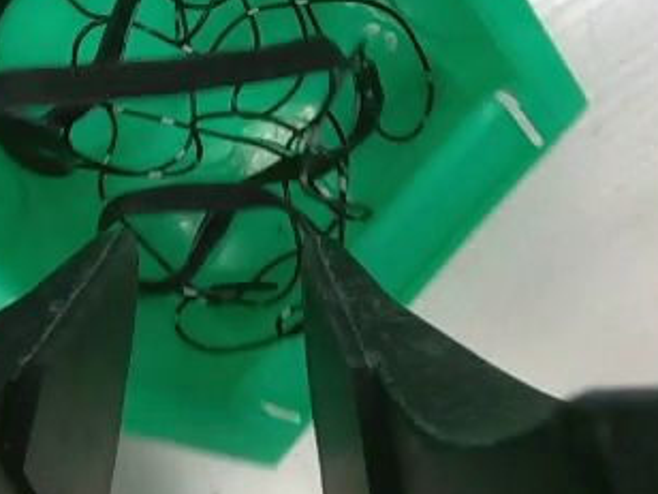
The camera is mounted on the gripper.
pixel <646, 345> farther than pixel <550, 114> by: 4.2cm.
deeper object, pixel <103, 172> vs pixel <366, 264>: Pixel <103, 172>.
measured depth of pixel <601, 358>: 24.0cm.
